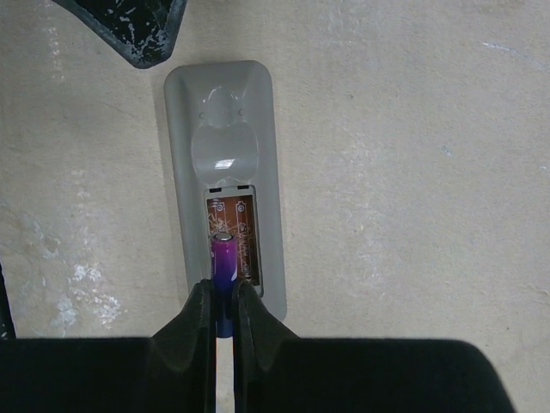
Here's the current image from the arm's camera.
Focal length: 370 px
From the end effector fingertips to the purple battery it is 2 centimetres.
